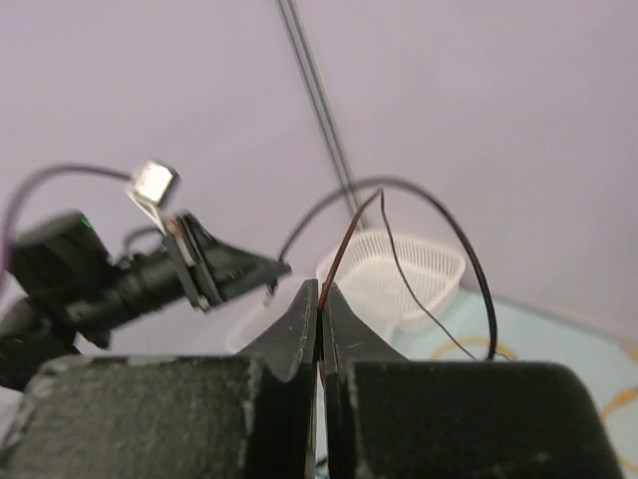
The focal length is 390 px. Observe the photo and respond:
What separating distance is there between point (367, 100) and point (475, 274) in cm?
47.0

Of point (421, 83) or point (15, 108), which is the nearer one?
point (15, 108)

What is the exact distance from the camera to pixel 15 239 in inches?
12.65

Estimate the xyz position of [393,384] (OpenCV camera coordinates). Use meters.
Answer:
(0.006, 0.012, 0.032)

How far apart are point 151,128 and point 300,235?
0.438 m

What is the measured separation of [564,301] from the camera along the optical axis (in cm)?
77.4

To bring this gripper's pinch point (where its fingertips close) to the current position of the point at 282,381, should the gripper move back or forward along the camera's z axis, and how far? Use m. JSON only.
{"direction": "back", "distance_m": 0.109}

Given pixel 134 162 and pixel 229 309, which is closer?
pixel 134 162

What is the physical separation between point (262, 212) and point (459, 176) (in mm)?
442

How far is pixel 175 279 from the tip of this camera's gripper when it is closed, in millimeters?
263

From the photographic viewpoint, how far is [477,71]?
0.623 metres

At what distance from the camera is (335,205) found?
106.6 centimetres

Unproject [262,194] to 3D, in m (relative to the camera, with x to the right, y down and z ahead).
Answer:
(-0.141, -0.111, 0.907)

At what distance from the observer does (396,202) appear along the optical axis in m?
0.970

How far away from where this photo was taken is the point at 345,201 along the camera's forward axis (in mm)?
1084

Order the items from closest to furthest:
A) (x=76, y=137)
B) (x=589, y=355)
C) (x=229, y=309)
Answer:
1. (x=76, y=137)
2. (x=589, y=355)
3. (x=229, y=309)

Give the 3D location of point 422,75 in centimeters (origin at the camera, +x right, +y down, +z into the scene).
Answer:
(17.8, -29.9, 69.8)

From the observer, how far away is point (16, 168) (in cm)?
59.9

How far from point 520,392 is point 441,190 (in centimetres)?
84.5

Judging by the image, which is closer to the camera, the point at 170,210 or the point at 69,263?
the point at 69,263

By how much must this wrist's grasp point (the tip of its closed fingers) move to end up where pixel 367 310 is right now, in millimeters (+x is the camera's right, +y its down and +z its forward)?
(99, 136, 716)

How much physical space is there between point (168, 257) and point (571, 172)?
605mm

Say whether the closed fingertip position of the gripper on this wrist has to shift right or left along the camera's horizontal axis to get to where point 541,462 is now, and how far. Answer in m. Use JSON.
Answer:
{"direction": "right", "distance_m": 0.017}

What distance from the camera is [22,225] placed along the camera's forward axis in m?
0.622

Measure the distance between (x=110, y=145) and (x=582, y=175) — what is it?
78.4 centimetres

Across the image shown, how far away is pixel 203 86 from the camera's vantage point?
75.9 cm

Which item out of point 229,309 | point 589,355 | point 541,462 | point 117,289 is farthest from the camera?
point 229,309
